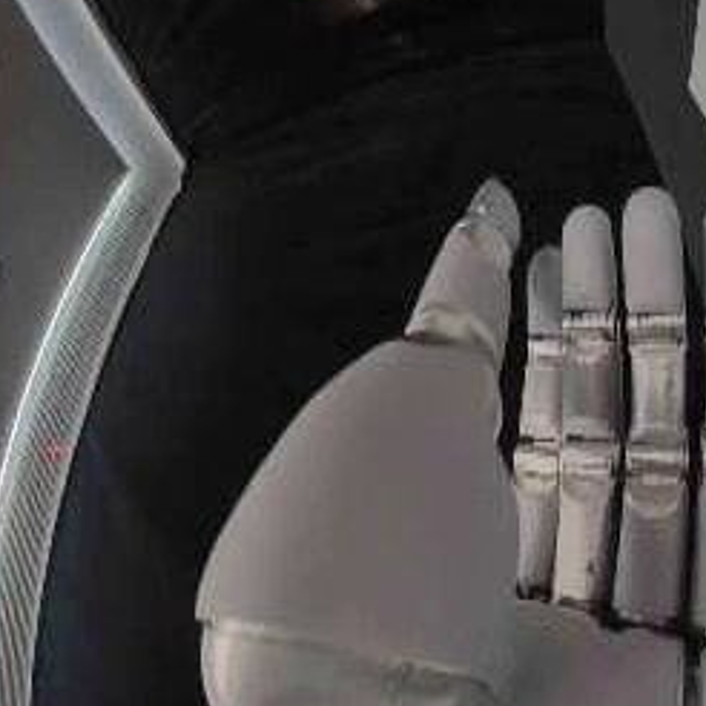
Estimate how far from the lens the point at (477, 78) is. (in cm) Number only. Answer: 98.4
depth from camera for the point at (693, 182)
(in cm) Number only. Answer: 25.8
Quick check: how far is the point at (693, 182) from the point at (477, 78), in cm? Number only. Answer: 88.4
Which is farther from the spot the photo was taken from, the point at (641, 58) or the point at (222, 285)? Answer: point at (222, 285)
